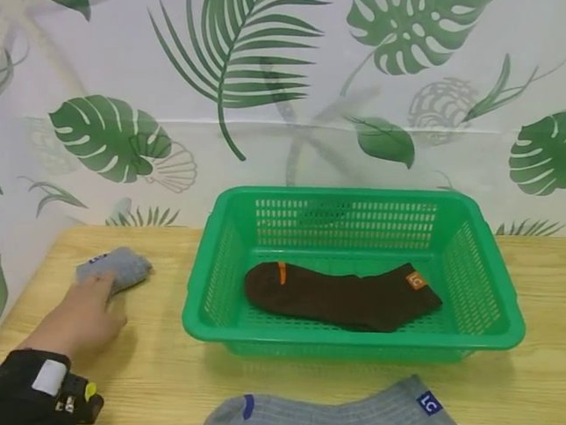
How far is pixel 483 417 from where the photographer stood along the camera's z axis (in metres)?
0.46

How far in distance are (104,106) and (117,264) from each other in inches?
8.71

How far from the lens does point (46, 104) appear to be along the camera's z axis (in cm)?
58.5

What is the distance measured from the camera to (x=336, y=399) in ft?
1.58

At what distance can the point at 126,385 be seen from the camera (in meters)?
0.52

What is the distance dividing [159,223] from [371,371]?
41.1 centimetres

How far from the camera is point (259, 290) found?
0.60 m

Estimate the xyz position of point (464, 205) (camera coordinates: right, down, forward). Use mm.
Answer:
(240, -10, 587)

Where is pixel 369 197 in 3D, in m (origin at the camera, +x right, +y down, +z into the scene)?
(0.119, -0.022, 0.618)

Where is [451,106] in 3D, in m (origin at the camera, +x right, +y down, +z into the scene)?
(0.203, -0.140, 0.543)

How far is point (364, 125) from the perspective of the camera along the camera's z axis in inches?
22.18

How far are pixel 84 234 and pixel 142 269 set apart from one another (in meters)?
0.15

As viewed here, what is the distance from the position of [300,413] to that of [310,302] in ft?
0.52

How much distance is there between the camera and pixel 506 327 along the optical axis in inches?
17.06

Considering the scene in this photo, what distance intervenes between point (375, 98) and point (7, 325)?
551mm

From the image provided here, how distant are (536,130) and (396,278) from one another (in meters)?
0.27

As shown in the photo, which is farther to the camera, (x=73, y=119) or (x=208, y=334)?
(x=73, y=119)

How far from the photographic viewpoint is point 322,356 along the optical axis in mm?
539

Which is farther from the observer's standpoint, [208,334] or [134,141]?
[134,141]

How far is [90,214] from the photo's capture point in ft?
2.37
